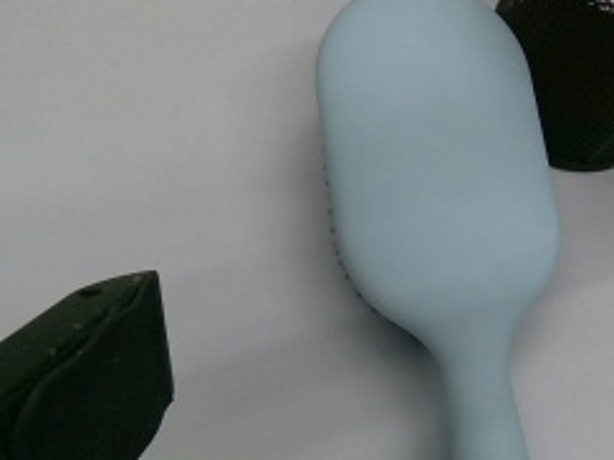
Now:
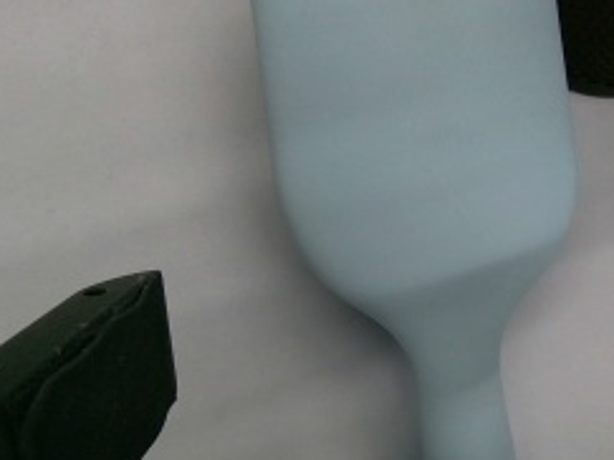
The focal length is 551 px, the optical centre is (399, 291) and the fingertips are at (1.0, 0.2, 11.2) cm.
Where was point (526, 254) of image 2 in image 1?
[525, 272]
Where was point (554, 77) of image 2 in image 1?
[536, 143]
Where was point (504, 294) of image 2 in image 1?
[510, 305]
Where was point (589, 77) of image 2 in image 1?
[567, 156]
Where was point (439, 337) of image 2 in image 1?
[460, 343]
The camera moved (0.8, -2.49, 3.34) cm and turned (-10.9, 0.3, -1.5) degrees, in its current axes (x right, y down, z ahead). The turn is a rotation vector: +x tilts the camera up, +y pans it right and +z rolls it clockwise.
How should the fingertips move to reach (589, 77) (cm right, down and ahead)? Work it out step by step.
Same point in image 1: (567, 156)
Lens distortion: small
Without the rotation = (567, 156) rotated by (10.9, -0.3, 1.5) degrees = (580, 43)
Disparity in y = 43 - 77 = -34 px
Pixels from centre = 43 - 291 = -248 px
Depth = (focal length * move down - pixels from centre * move ahead) / disparity = (551 * (-2.49) - (-248) * 3.34) / (-34) = (-1371.99 - (-828.32)) / (-34) = -543.67 / (-34) = 16.0 cm
Right of the camera = (x - centre x) * depth / focal length = (589 - 399) * 16.0 / 551 = 5.5 cm
Down from the camera = (y - centre y) * depth / focal length = (77 - 291) * 16.0 / 551 = -6.2 cm
Offset = (right, down, depth) - fingertips = (5.5, -6.2, 16.0) - (1.0, 0.2, 11.2) = (4.5, -6.4, 4.8) cm
If I closed now, would that point be between the fingertips? no
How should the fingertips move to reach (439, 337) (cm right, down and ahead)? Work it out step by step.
Same point in image 1: (460, 343)
Lens distortion: small
Without the rotation = (460, 343) rotated by (10.9, -0.3, 1.5) degrees = (457, 239)
Disparity in y = 239 - 337 = -98 px
Pixels from centre = 239 - 291 = -52 px
Depth = (focal length * move down - pixels from centre * move ahead) / disparity = (551 * (-2.49) - (-52) * 3.34) / (-98) = (-1371.99 - (-173.68)) / (-98) = -1198.31 / (-98) = 12.2 cm
Right of the camera = (x - centre x) * depth / focal length = (439 - 399) * 12.2 / 551 = 0.9 cm
Down from the camera = (y - centre y) * depth / focal length = (337 - 291) * 12.2 / 551 = 1.0 cm
Offset = (right, down, depth) - fingertips = (0.9, 1.0, 12.2) - (1.0, 0.2, 11.2) = (-0.1, 0.8, 1.0) cm
If I closed now, would that point be between the fingertips? maybe
